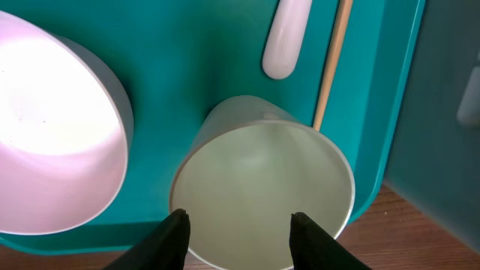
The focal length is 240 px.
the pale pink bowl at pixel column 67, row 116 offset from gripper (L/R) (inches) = left: 4.5
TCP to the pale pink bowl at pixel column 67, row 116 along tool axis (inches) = 3.1
